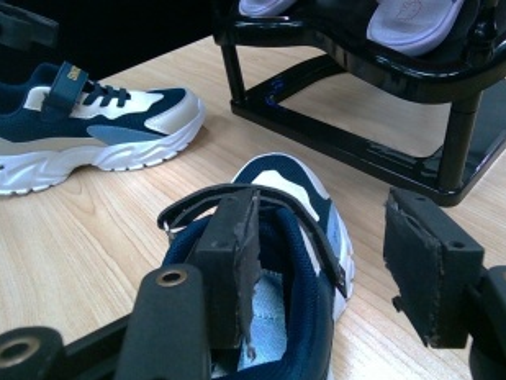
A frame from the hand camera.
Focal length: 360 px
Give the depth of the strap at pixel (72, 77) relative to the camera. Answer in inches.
12
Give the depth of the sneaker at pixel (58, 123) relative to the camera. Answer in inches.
12
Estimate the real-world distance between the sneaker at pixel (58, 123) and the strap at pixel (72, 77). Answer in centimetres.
4
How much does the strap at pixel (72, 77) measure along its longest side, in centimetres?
5
